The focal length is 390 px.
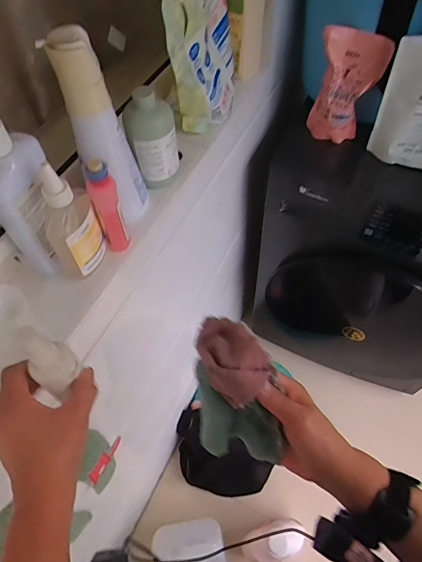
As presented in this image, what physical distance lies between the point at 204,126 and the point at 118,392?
2.531ft

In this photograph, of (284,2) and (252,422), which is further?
(284,2)

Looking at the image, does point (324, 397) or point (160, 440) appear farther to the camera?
point (324, 397)

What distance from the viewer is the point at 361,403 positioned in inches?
75.77

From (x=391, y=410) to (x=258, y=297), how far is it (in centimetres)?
108.1

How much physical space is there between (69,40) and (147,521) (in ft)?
4.058

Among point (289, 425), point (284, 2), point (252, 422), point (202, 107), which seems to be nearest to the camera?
point (289, 425)

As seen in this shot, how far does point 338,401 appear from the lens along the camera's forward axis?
201.4cm

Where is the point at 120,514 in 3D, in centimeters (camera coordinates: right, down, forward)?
(-25.4, 66.1, 110.5)

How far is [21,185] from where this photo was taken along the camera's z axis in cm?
42.7

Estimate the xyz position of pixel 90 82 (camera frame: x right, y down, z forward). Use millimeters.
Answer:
(-131, -216, 425)

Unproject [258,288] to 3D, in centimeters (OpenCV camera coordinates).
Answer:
(14.2, 2.2, 117.8)

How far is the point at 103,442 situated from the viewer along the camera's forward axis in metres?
0.718

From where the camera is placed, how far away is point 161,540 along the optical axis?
3.103 feet

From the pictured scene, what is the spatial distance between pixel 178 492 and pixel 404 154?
43.52 inches

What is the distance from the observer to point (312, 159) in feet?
2.687

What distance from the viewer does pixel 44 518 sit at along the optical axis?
0.974 feet

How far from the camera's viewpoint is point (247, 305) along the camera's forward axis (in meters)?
1.347

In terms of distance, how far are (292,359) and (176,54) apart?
5.383ft

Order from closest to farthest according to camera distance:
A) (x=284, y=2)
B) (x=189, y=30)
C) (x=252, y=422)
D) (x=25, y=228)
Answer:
(x=252, y=422) → (x=25, y=228) → (x=189, y=30) → (x=284, y=2)

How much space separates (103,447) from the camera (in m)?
0.712

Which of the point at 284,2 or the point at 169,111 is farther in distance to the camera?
the point at 284,2

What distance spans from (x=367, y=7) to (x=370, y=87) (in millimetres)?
135
